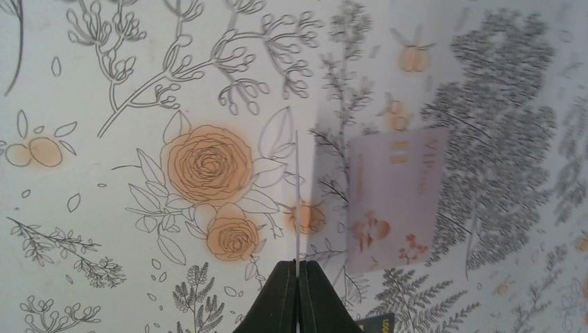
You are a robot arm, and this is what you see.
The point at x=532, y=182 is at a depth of 178 mm.
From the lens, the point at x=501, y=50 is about 143 mm away.
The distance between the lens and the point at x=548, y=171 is 177 mm.
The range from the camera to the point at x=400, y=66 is 137 mm.
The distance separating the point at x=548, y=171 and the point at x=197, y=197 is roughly 202 mm.
